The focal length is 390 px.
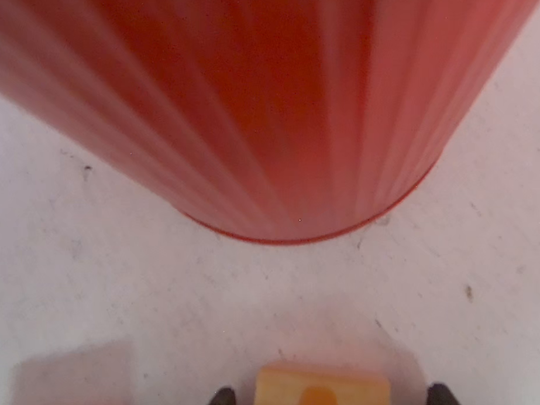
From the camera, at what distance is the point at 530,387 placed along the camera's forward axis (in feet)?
0.30

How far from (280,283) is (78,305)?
57 millimetres

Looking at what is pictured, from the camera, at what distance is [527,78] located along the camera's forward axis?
10.9 cm

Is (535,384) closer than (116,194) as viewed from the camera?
Yes

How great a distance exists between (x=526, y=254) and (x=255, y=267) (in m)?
0.07

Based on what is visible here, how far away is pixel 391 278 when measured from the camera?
10.5 centimetres

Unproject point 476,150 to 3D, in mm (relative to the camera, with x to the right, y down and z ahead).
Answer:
(61, -14, 107)

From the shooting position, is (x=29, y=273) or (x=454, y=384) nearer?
(x=454, y=384)

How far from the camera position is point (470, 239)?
103 mm

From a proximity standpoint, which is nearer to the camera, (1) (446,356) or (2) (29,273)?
(1) (446,356)

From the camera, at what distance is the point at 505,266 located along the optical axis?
99 mm

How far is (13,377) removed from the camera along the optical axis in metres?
0.12

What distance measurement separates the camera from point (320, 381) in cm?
9.2

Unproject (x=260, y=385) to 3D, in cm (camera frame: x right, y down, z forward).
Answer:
(-0.1, 3.9, 9.5)

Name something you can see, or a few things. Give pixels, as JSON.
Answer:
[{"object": "red cup", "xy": [217, 17]}]

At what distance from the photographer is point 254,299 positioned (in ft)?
0.37

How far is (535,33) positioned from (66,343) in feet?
0.54
